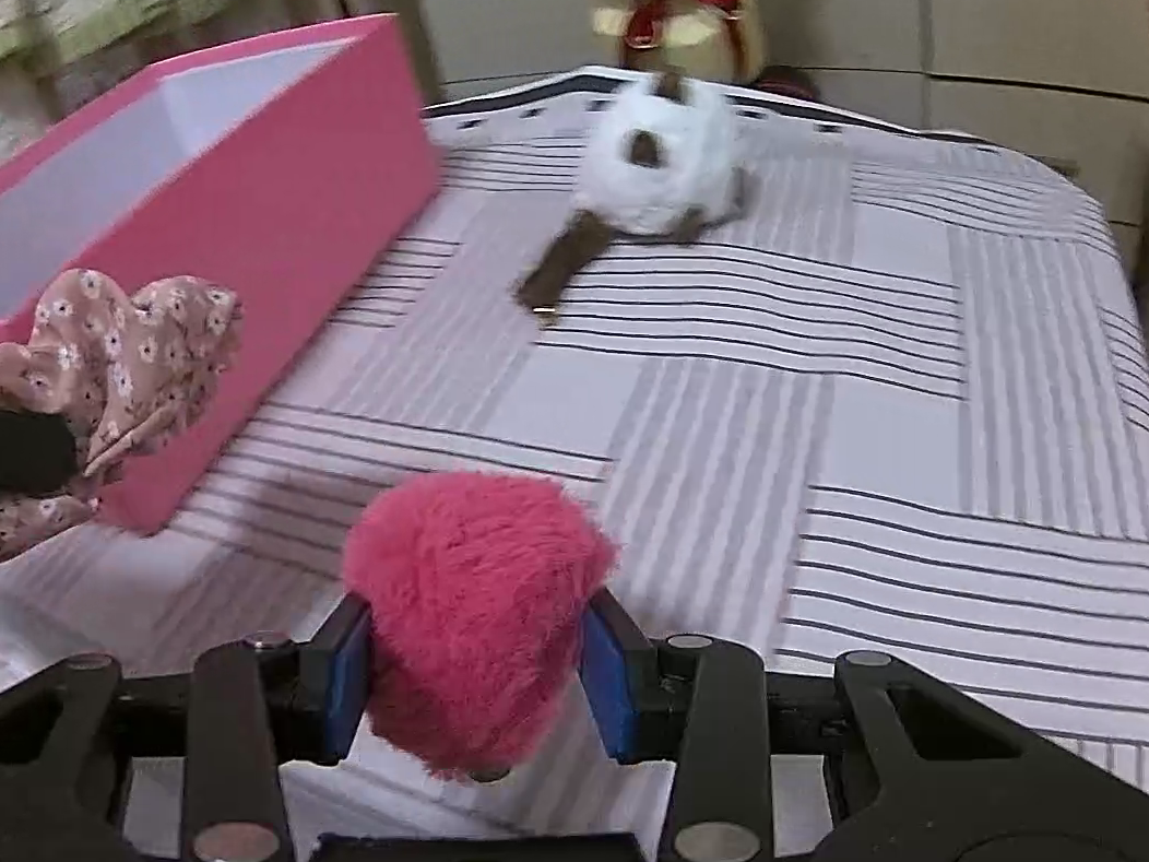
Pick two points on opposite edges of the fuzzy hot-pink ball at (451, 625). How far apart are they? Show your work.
Actual size ≈ 5.2 cm
Endpoints: (402, 750), (511, 475)
Size in the image = √((511 − 402)² + (750 − 475)²) = 296 px
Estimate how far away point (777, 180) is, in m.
0.398
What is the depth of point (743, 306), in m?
0.326
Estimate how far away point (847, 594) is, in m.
0.219
